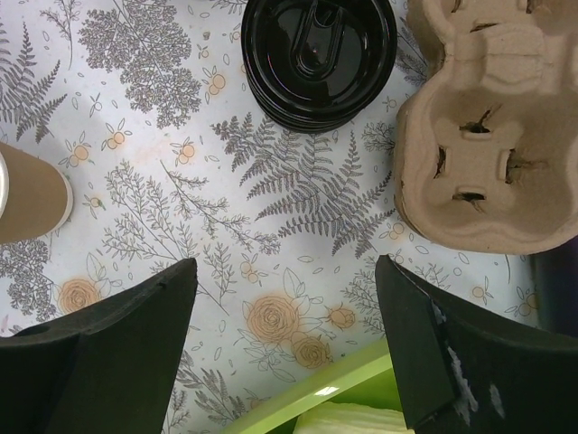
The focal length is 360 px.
The estimated depth of the spot at (x=340, y=211) from the camera is 27.8 centimetres.
Seen from the camera, the spot at (x=385, y=143) lies at a depth of 27.0 centimetres.
The range from the camera to the spot at (x=185, y=344) is 30.2 centimetres.
The spot at (x=198, y=25) has a depth from the camera of 27.8 centimetres.
From the viewpoint of this photo, the spot at (x=330, y=250) is 28.2 centimetres away.
